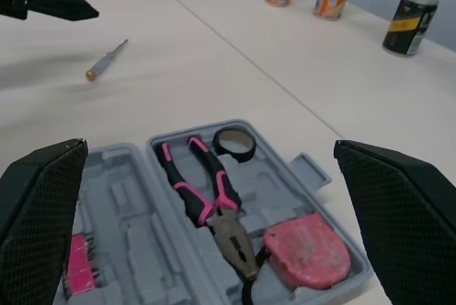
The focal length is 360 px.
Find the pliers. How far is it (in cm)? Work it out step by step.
Position in the image: (218, 216)
Edge pixels: (191, 220), (237, 194)
Apparent span = √((237 - 191)² + (220 - 194)²) = 53 px
Real span ≈ 4.5 cm
Distance from the camera = focal length · real span / apparent span = 360 · 4.5 / 53 = 30.6 cm
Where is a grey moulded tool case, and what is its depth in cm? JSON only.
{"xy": [165, 283], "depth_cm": 25.0}
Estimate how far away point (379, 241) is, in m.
0.082
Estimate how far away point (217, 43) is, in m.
0.594
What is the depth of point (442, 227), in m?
0.062
